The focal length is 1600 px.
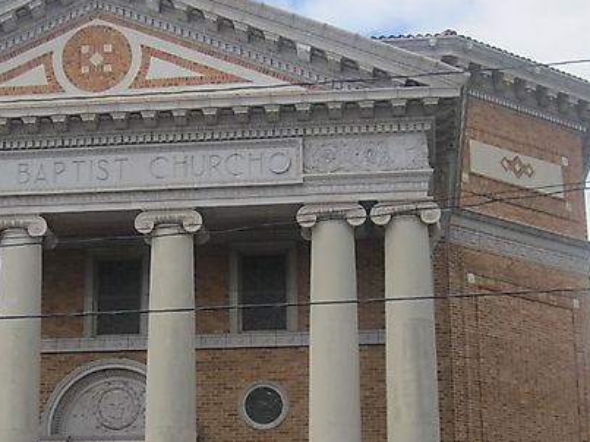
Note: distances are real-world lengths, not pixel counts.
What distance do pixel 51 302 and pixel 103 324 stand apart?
1115 mm

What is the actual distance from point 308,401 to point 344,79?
6.24 m

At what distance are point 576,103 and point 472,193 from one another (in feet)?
15.2

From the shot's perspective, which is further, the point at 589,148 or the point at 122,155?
the point at 589,148

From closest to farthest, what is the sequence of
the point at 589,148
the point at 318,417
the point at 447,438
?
1. the point at 318,417
2. the point at 447,438
3. the point at 589,148

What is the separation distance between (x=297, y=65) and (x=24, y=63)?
5.11 m

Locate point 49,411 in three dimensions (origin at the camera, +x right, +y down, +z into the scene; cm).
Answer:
(-481, 374, 3095)

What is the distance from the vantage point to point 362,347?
30.5m

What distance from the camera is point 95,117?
28371 millimetres

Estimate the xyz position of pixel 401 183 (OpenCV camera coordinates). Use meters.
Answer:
(1.85, -0.65, 27.93)

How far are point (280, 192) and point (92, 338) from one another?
5.61m

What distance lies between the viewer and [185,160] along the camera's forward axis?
28422mm

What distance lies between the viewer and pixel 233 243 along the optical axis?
102 ft

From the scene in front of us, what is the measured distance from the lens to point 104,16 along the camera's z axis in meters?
29.5

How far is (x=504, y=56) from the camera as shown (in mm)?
36599

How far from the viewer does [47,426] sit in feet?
102

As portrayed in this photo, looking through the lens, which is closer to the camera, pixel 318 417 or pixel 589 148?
pixel 318 417

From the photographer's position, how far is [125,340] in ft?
102

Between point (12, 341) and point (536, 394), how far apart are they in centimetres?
1229

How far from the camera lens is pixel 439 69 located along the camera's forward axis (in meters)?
27.7

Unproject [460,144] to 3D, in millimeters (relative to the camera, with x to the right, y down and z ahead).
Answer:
(3153, -1469, 30895)

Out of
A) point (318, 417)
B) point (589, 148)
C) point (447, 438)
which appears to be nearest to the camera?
point (318, 417)
